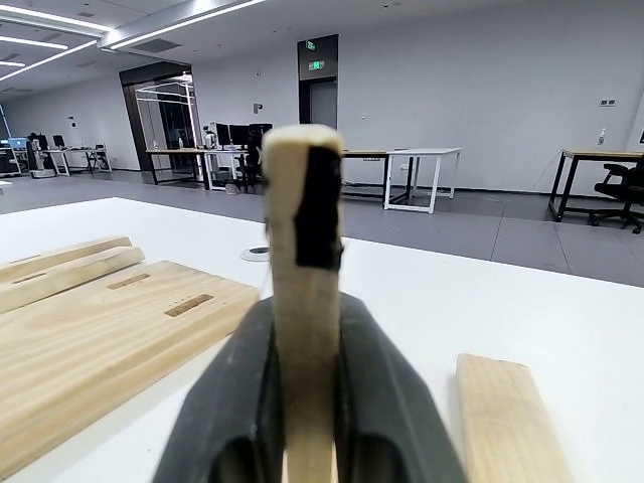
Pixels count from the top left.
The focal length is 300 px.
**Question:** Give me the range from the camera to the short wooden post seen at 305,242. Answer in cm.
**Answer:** 5.8 cm

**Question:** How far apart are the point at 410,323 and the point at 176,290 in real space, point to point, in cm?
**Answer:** 22.2 cm

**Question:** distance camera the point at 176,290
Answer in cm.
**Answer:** 29.4 cm

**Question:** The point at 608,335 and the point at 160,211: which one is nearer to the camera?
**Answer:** the point at 608,335

